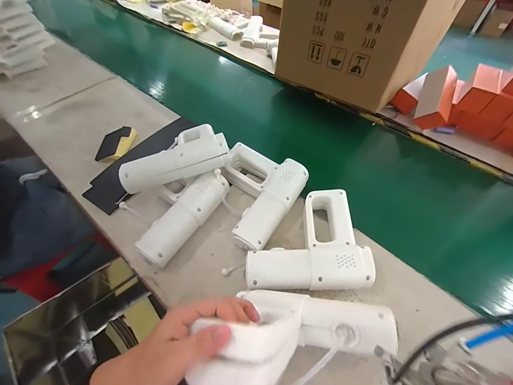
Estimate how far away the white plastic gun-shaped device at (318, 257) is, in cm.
43.3
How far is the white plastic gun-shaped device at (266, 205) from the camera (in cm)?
49.1
